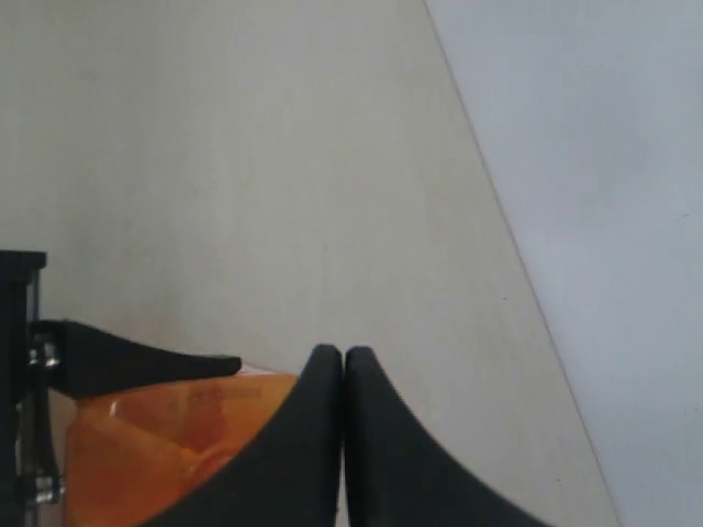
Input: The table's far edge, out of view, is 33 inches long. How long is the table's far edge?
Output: 33 inches
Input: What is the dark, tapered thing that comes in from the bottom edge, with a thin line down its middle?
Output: It looks like the closed fingers of the gripper that carries the camera.
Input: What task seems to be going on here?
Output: Handling an item with grippers
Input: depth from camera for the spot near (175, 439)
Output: 16.5 cm
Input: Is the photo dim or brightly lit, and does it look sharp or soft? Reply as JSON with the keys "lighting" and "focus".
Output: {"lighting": "dim", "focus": "soft"}
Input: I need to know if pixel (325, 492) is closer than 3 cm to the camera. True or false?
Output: false
